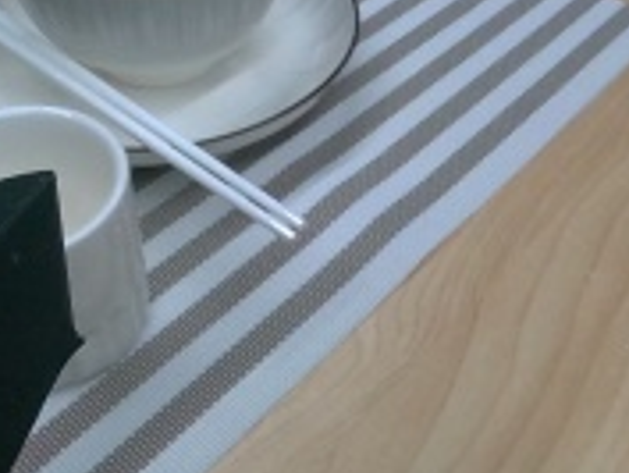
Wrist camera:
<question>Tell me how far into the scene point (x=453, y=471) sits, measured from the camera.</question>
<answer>Close to 0.238 m.</answer>
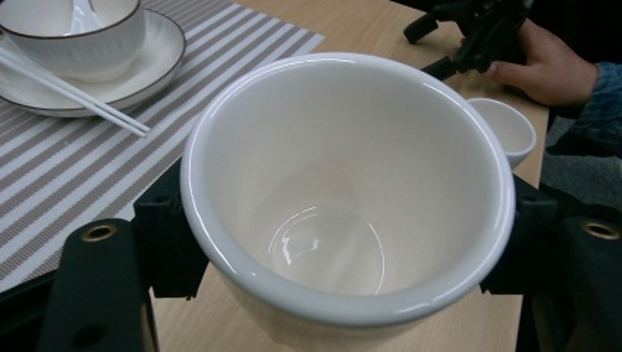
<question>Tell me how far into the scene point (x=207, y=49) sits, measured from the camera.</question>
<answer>Close to 0.387 m.</answer>
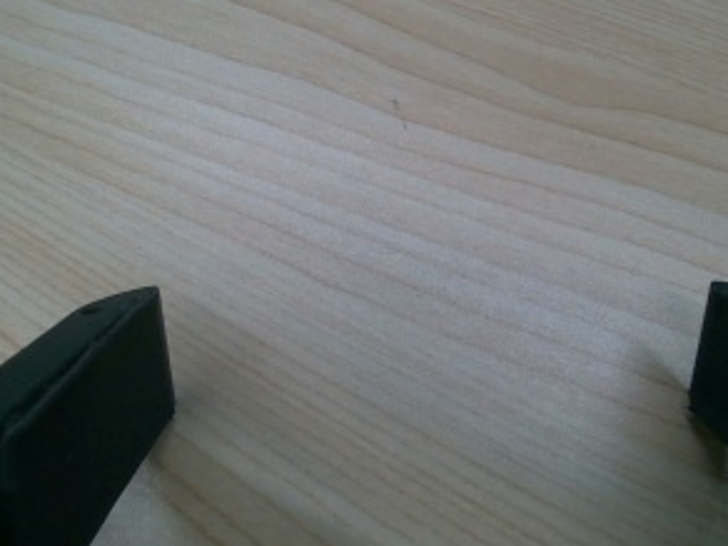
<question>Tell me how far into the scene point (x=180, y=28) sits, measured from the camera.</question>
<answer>Close to 0.139 m.</answer>
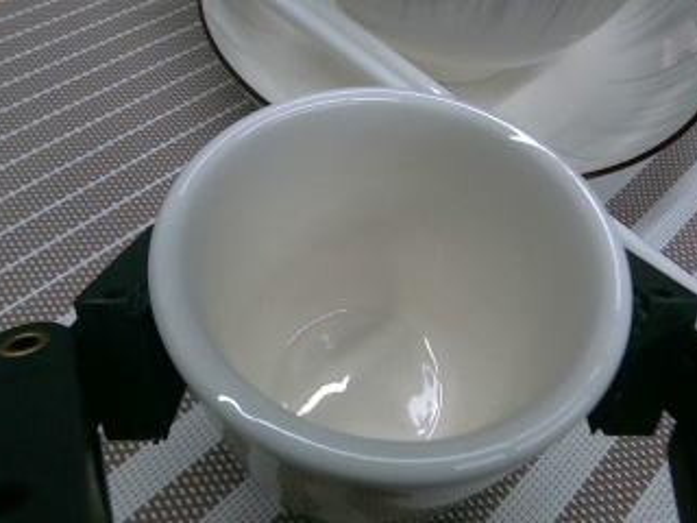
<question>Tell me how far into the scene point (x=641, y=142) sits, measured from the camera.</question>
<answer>Close to 0.143 m.</answer>
